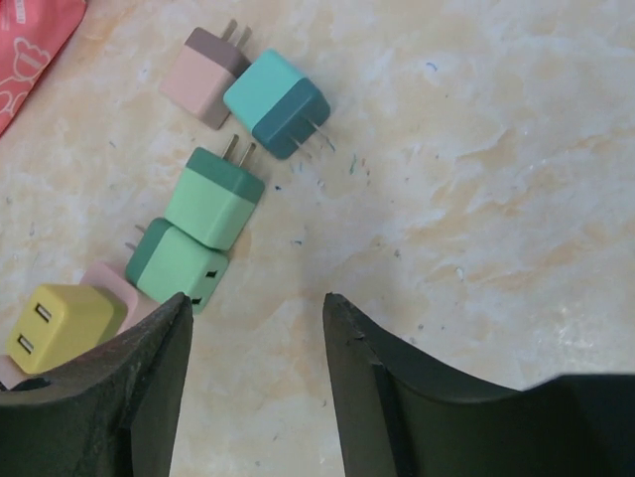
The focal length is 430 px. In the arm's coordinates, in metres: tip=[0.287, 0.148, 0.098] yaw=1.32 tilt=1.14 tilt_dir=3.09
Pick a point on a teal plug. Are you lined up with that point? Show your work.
Teal plug: pixel (275, 99)
Spot straight below the gripper: (326, 313)
Error right in the picture ≈ -0.014 m
Error up in the picture ≈ 0.109 m
Picture right, in the arm's axes = (cos(yaw), sin(yaw)) = (cos(1.32), sin(1.32)) = (0.248, 0.969)
Picture up, in the arm's axes = (-sin(yaw), cos(yaw)) = (-0.969, 0.248)
Move = error right × picture right + error up × picture up = -0.014 × (0.248, 0.969) + 0.109 × (-0.969, 0.248) = (-0.109, 0.013) m
Goal = tip + move = (0.287, 0.148) + (-0.109, 0.013) = (0.178, 0.161) m
Distance to move = √((-0.109)² + 0.013²) = 0.110 m
Lined up (within 0.02 m)? 0.110 ≥ 0.02, so no
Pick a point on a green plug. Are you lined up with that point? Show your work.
Green plug: pixel (173, 265)
Spot straight below the gripper: (326, 313)
Error right in the picture ≈ -0.077 m
Error up in the picture ≈ 0.027 m
Picture right, in the arm's axes = (cos(yaw), sin(yaw)) = (cos(1.32), sin(1.32)) = (0.248, 0.969)
Picture up, in the arm's axes = (-sin(yaw), cos(yaw)) = (-0.969, 0.248)
Move = error right × picture right + error up × picture up = -0.077 × (0.248, 0.969) + 0.027 × (-0.969, 0.248) = (-0.045, -0.068) m
Goal = tip + move = (0.287, 0.148) + (-0.045, -0.068) = (0.242, 0.080) m
Distance to move = √((-0.045)² + (-0.068)²) = 0.082 m
Lined up (within 0.02 m)? 0.082 ≥ 0.02, so no
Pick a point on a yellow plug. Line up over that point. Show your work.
Yellow plug: pixel (73, 313)
Spot straight below the gripper: (326, 313)
Error right in the picture ≈ -0.105 m
Error up in the picture ≈ -0.001 m
Picture right, in the arm's axes = (cos(yaw), sin(yaw)) = (cos(1.32), sin(1.32)) = (0.248, 0.969)
Picture up, in the arm's axes = (-sin(yaw), cos(yaw)) = (-0.969, 0.248)
Move = error right × picture right + error up × picture up = -0.105 × (0.248, 0.969) + (-0.001) × (-0.969, 0.248) = (-0.025, -0.102) m
Goal = tip + move = (0.287, 0.148) + (-0.025, -0.102) = (0.262, 0.046) m
Distance to move = √((-0.025)² + (-0.102)²) = 0.105 m
Lined up before moving (within 0.02 m)? 0.105 ≥ 0.02, so no
